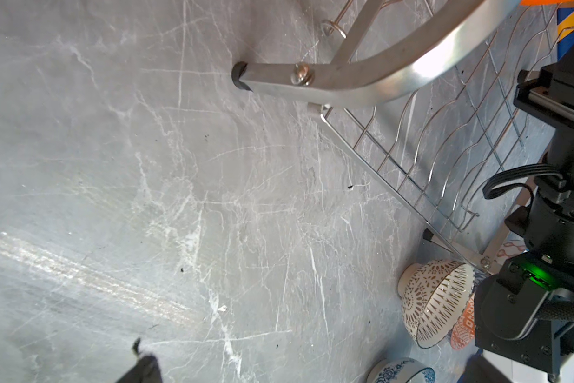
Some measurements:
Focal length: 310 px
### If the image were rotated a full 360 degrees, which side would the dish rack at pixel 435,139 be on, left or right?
right

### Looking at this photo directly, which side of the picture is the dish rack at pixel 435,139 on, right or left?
right

